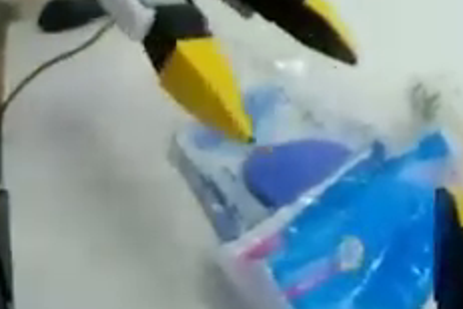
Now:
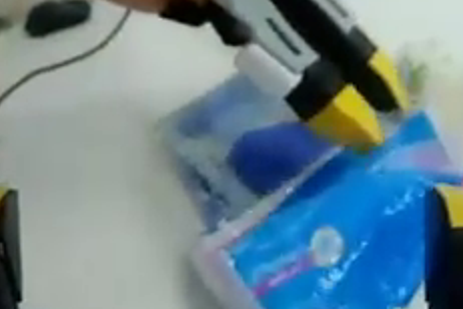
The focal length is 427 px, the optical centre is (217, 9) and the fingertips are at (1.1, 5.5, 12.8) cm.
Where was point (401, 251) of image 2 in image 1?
[417, 261]
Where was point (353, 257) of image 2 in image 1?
[374, 266]
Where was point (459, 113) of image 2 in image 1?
out of view
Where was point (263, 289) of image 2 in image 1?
[293, 293]
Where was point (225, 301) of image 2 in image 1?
[255, 305]
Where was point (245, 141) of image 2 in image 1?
[260, 154]
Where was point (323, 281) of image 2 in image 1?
[348, 287]
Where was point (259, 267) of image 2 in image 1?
[291, 273]
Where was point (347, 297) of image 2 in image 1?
[370, 302]
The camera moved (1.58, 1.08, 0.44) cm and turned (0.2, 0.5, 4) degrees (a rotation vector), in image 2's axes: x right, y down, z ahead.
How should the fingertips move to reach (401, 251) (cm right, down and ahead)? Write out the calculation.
In image 1: (417, 261)
Lens distortion: too large to triangulate
Estimated depth ≈ 15.8 cm
Right of the camera ≈ 8.4 cm
Down from the camera ≈ 11.1 cm
Offset = (right, down, depth) - fingertips = (8.4, 11.1, 15.8) - (1.1, 5.5, 12.8) = (7.3, 5.6, 3.0) cm
Between the fingers? no
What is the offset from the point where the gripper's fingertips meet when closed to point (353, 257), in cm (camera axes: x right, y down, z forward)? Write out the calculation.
In image 1: (374, 266)
Lens distortion: too large to triangulate
Estimated depth ≈ 15.8 cm
Right of the camera ≈ 6.0 cm
Down from the camera ≈ 11.0 cm
Offset = (right, down, depth) - fingertips = (6.0, 11.0, 15.8) - (1.1, 5.5, 12.8) = (4.9, 5.5, 3.0) cm
Between the fingers? no
